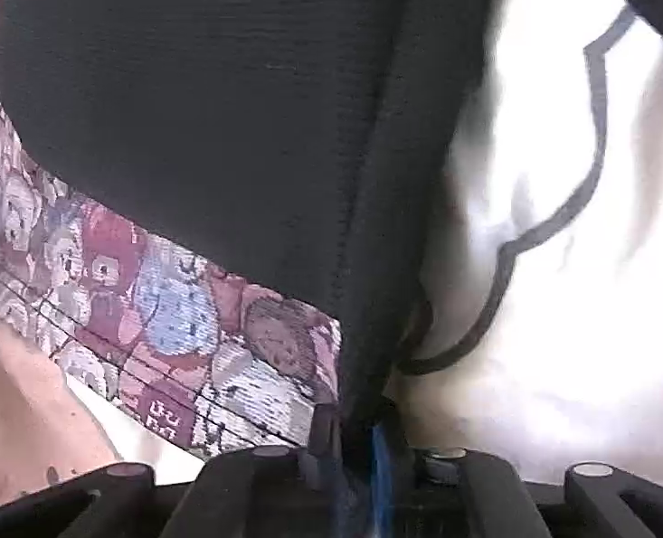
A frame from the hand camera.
1. Estimate the camera's range to the spot at [658, 255]. (Unit: centimetres)
11.3
2. what's the real distance the spot at [421, 84] to the spot at [452, 440]
(Unit: centimetres)
7.8
3. Find out if the spot at [452, 440] is farther than 30 centimeters from the camera
no
4. Has the spot at [86, 222] got more than 15 centimeters of space between it and the camera?
yes
